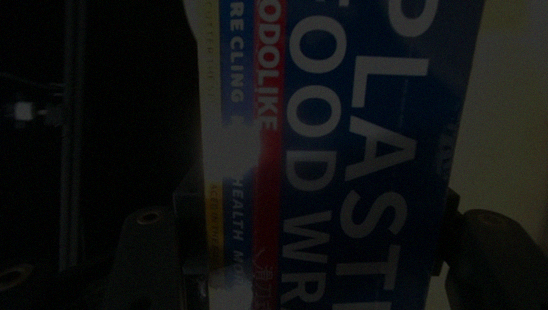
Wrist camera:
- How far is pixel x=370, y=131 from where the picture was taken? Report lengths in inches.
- The distance between the lens and pixel x=370, y=131 is 2.6 in.
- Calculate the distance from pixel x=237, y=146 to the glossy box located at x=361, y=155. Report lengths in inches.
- A string stretched from pixel x=237, y=146 to the glossy box located at x=361, y=155 would measure 1.2 in.
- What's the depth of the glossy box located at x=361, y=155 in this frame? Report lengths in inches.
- The distance from the camera to the glossy box located at x=361, y=155 is 2.6 in.
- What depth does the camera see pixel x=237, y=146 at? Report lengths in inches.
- The camera is separated from pixel x=237, y=146 by 2.6 in.
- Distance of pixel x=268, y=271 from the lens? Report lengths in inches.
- The camera sees pixel x=268, y=271 at a depth of 3.0 in.
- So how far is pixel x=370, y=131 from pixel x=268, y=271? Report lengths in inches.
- The actual distance between pixel x=370, y=131 and pixel x=268, y=271 is close to 1.8 in.
